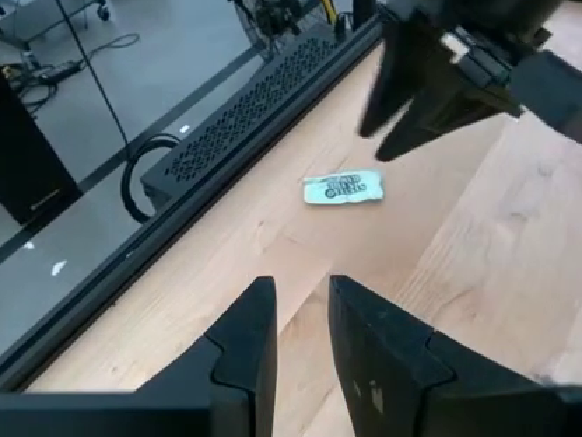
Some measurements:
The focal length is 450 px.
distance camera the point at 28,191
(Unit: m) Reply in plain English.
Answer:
I'd estimate 1.45 meters.
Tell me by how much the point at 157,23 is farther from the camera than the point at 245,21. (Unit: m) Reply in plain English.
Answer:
The point at 157,23 is 0.67 meters farther back.
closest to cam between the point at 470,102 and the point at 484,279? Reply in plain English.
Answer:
the point at 470,102
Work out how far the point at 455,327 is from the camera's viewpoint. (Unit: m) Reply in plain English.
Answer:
Estimated at 0.28 meters.
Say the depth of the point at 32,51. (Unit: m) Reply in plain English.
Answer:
2.43 meters from the camera.
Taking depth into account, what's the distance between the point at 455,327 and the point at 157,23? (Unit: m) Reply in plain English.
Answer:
Estimated: 2.62 meters.
